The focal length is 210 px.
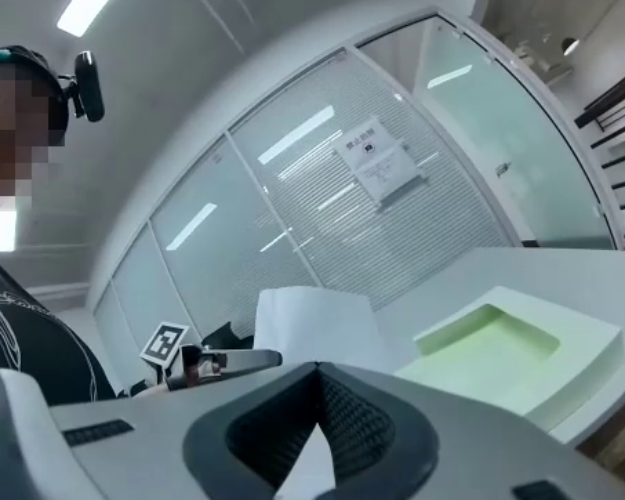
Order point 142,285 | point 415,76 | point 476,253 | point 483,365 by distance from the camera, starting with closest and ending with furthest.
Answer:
point 483,365 → point 476,253 → point 415,76 → point 142,285

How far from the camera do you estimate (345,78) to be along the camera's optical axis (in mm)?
1214

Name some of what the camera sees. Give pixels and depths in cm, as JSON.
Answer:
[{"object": "sheet", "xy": [313, 315], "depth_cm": 29.9}, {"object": "tray", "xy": [513, 345], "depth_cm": 25.9}]

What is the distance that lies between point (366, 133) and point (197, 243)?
141.4 centimetres

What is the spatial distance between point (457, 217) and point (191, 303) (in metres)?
1.964

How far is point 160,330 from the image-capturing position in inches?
10.45

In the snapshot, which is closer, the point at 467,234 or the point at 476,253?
the point at 476,253

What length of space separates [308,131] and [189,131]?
112.8cm

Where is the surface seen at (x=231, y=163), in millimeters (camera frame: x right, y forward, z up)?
(-598, 1445, 635)

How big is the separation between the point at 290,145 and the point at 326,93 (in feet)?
1.476

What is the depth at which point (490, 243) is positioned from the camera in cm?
96.3

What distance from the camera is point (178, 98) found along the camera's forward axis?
5.270 ft

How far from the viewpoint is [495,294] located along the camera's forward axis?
353 mm

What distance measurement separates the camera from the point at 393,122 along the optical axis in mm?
1127

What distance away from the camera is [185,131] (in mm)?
1604

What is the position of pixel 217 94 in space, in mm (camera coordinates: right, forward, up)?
(-833, 1524, 1349)

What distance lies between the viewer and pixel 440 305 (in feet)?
2.063

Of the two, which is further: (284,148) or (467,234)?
(284,148)
